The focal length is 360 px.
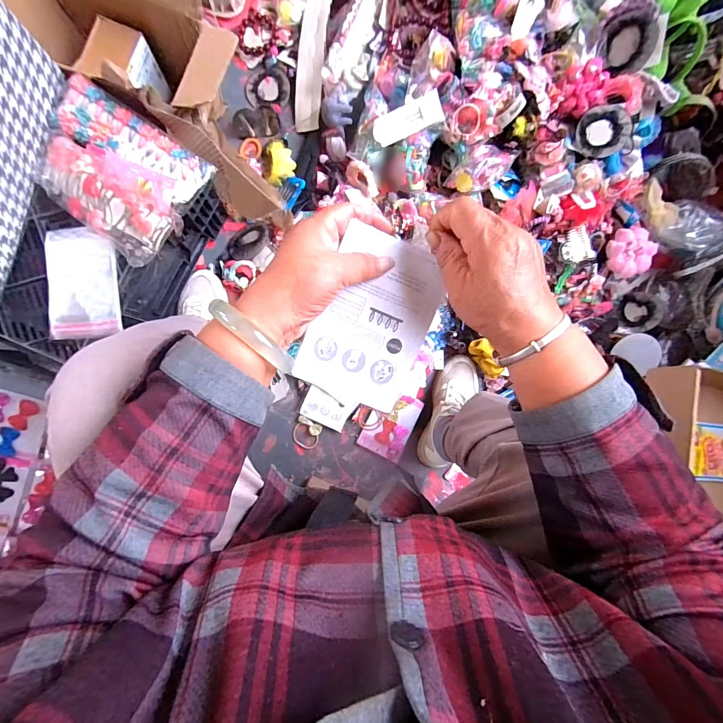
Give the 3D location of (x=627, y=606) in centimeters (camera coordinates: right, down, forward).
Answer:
(17.3, 16.0, 23.3)

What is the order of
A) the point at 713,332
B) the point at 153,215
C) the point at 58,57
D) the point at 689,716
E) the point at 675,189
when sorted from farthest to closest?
1. the point at 675,189
2. the point at 713,332
3. the point at 58,57
4. the point at 153,215
5. the point at 689,716

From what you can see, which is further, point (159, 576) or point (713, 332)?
point (713, 332)

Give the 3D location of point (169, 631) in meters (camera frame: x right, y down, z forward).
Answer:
(-0.104, 0.146, 0.193)

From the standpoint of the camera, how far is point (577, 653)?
0.21 m

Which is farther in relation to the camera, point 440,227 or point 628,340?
point 628,340

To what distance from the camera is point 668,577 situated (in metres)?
0.23

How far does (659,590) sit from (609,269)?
73.2cm

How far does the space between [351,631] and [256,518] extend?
0.612 ft

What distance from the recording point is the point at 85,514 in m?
0.22

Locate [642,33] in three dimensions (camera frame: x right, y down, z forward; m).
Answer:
(0.495, -0.578, 0.631)

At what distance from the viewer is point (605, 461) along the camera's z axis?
9.82 inches

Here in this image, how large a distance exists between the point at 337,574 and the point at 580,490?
0.18 metres

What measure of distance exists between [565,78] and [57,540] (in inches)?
38.08

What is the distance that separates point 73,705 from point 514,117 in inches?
34.98

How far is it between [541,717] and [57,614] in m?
0.24

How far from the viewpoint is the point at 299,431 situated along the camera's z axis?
759 mm

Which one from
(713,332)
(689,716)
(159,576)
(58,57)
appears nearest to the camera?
(689,716)

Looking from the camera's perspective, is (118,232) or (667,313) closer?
(118,232)

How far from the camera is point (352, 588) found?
0.23m

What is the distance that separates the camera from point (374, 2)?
70.1 cm

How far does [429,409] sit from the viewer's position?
78.7 cm

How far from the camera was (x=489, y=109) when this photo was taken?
65.2 centimetres
